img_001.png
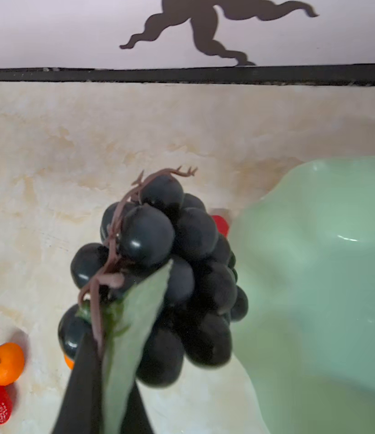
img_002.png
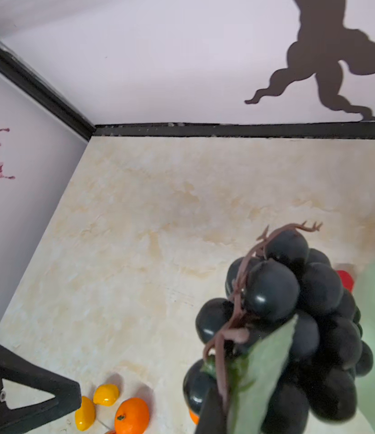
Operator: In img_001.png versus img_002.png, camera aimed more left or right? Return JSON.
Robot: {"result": "right"}
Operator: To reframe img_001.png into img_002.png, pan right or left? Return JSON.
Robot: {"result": "left"}
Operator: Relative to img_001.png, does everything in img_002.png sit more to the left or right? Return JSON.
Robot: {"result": "right"}
